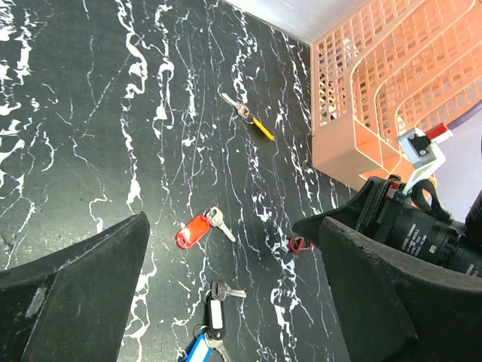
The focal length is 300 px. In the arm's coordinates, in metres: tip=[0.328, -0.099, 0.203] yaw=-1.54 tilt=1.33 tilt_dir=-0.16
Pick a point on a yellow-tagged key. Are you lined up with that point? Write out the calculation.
Yellow-tagged key: at (257, 122)
Where the gripper would land if lowered vertically: (112, 259)
Offset right in the picture: about 0.180 m
Offset up in the picture: about 0.226 m
Picture right, in the arm's axes = (cos(yaw), sin(yaw)) = (cos(-1.54), sin(-1.54)) = (0.031, -1.000)
Picture up, in the arm's axes = (-sin(yaw), cos(yaw)) = (1.000, 0.031)
Move = offset right * picture right + offset up * picture up = 0.180 * (0.031, -1.000) + 0.226 * (1.000, 0.031) = (0.232, -0.173) m
Goal = tip + move = (0.328, -0.099) + (0.232, -0.173) = (0.560, -0.272) m
Distance to move = sqrt(0.232^2 + (-0.173)^2) = 0.289 m
Lined up (within 0.02 m)? 0.289 >= 0.02, so no
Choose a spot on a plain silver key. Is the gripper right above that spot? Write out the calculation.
Plain silver key: at (215, 215)
Where the gripper would land if lowered vertically: (112, 259)
Offset right in the picture: about 0.115 m
Offset up in the picture: about 0.066 m
Picture right, in the arm's axes = (cos(yaw), sin(yaw)) = (cos(-1.54), sin(-1.54)) = (0.031, -1.000)
Picture up, in the arm's axes = (-sin(yaw), cos(yaw)) = (1.000, 0.031)
Move = offset right * picture right + offset up * picture up = 0.115 * (0.031, -1.000) + 0.066 * (1.000, 0.031) = (0.070, -0.113) m
Goal = tip + move = (0.328, -0.099) + (0.070, -0.113) = (0.398, -0.212) m
Distance to move = sqrt(0.070^2 + (-0.113)^2) = 0.133 m
Lined up (within 0.02 m)? 0.133 >= 0.02, so no
